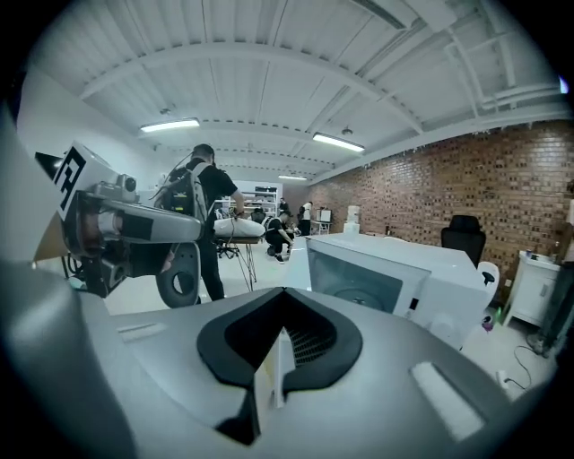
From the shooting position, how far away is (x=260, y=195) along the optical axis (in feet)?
16.524

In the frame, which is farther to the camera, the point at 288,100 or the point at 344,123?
the point at 344,123

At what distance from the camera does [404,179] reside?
2.189 metres

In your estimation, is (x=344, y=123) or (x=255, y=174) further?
(x=255, y=174)

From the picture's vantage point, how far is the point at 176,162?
3.341m

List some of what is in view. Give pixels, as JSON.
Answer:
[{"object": "microwave", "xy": [395, 279]}]

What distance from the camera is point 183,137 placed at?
2629 millimetres

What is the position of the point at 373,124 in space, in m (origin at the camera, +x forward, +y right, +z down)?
(2.078, 1.758, -2.014)

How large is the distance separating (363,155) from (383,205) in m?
1.536

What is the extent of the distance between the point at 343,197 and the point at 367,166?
4.217 feet

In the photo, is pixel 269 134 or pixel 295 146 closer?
pixel 269 134

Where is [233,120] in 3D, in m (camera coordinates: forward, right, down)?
(2.330, -1.104, -2.171)

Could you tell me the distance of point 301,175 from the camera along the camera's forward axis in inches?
203.50

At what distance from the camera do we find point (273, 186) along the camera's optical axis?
513.7 centimetres

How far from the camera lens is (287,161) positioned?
4350 mm

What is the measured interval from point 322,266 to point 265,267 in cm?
225.1

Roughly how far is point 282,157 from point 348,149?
206.7 cm

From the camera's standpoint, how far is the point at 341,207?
4.280 metres
